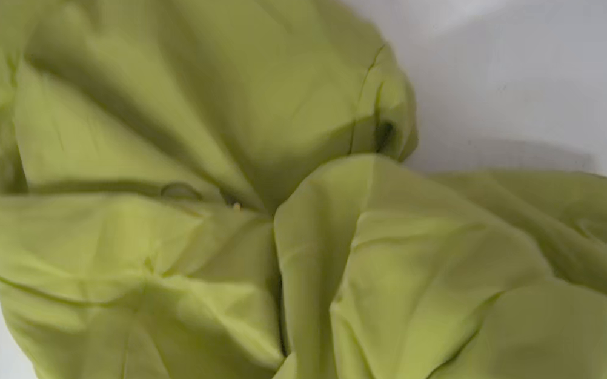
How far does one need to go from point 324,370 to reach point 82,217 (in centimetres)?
16.0

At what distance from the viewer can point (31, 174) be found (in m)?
0.250

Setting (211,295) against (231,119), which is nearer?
(211,295)

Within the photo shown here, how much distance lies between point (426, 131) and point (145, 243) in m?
0.181

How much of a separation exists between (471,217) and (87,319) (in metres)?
0.207

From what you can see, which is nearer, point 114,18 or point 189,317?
point 189,317

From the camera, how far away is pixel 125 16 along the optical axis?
260mm

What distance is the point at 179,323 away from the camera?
0.693ft

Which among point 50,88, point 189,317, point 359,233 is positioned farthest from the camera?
point 50,88

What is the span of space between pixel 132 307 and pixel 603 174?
0.267 meters

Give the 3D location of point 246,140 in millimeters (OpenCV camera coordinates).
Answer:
(-37, -28, 263)

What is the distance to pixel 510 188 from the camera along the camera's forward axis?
0.232 metres

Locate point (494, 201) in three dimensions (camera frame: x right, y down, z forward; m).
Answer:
(0.089, 0.008, 0.221)

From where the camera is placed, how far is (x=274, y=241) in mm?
201

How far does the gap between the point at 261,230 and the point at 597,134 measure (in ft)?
0.602

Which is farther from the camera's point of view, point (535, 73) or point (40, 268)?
point (535, 73)

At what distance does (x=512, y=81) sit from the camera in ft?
0.876

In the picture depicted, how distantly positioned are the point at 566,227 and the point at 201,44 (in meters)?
0.219

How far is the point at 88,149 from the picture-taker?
24.1 centimetres

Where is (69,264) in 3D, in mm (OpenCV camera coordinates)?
(-141, 42, 221)

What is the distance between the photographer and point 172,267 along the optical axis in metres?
0.215

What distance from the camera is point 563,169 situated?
0.261 m

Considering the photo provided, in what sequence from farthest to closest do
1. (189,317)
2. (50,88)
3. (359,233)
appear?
(50,88)
(189,317)
(359,233)
